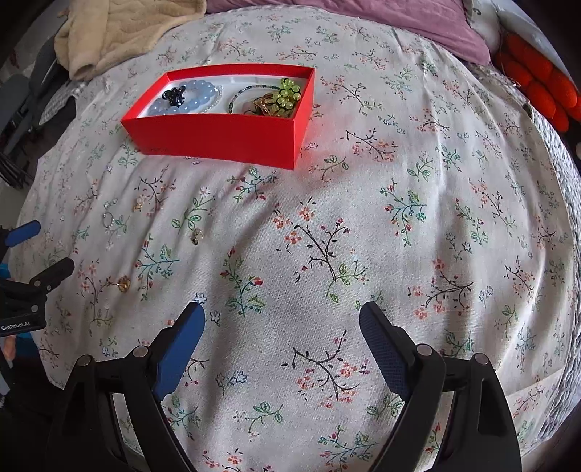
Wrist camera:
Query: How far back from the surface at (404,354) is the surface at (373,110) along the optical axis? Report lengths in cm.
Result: Roughly 14.2 cm.
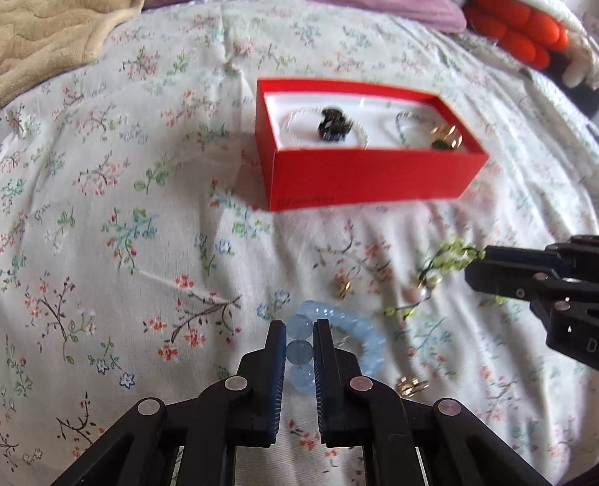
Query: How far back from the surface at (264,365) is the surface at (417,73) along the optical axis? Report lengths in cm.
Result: Roughly 25.6 cm.
